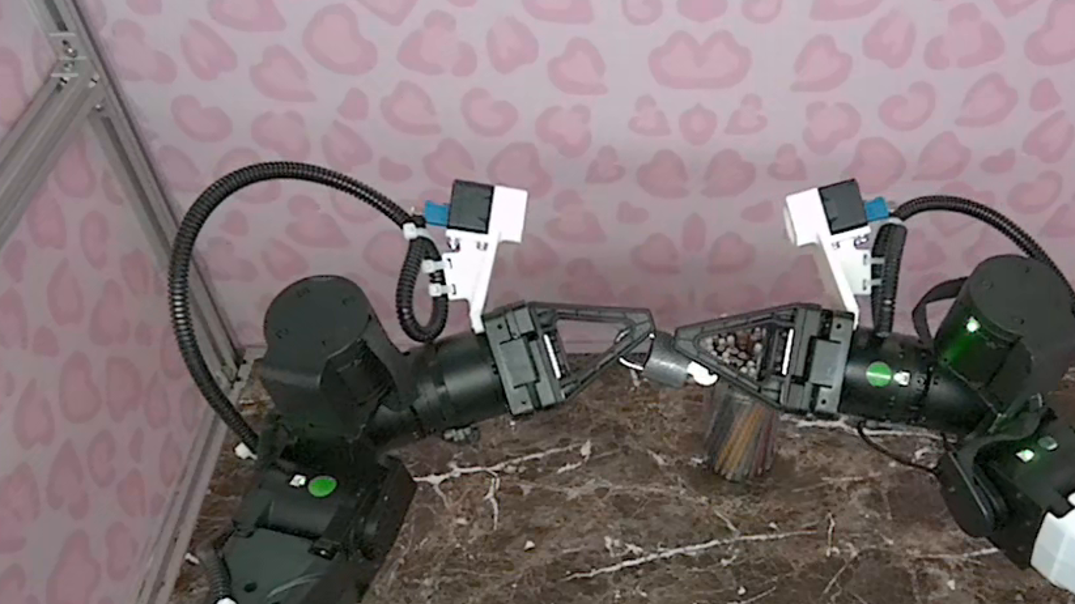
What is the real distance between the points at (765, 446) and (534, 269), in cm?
35.4
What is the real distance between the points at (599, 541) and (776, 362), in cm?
50.3
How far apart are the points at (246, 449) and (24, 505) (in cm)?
46.3
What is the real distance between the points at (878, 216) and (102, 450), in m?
0.83
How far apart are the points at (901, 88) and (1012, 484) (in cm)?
58.9
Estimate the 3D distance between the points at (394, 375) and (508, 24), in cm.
56.6
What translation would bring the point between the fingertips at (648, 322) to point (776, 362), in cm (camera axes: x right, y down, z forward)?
7.8, 2.8, -2.7
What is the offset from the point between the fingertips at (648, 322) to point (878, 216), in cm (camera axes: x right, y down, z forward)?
14.4, -6.5, -0.9
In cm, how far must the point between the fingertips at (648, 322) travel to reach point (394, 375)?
17.0
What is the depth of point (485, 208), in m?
0.59
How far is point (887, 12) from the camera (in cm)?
94.7
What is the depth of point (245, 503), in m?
0.54
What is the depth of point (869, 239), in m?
0.61
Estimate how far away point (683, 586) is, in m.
1.01
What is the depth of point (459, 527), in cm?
106.3
